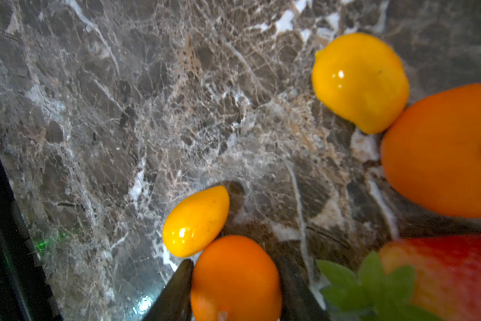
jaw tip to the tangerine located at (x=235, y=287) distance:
23 mm
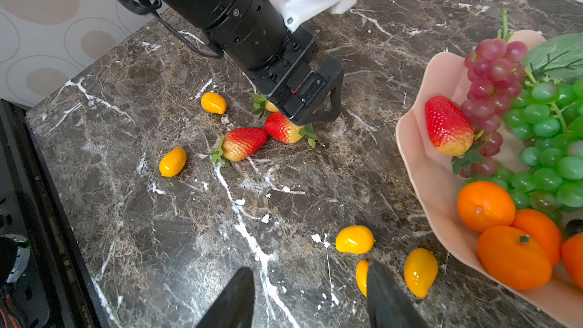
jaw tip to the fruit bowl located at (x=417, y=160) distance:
180 mm
